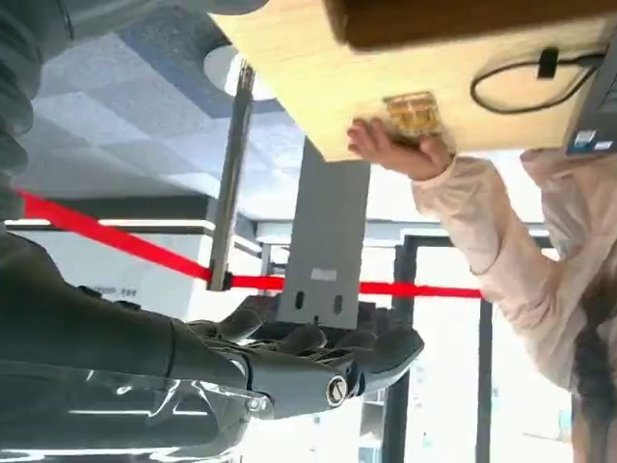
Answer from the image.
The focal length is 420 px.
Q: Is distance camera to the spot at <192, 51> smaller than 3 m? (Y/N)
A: Y.
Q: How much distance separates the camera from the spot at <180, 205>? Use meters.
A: About 3.10 m.
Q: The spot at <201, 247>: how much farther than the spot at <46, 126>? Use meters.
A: About 0.72 m.
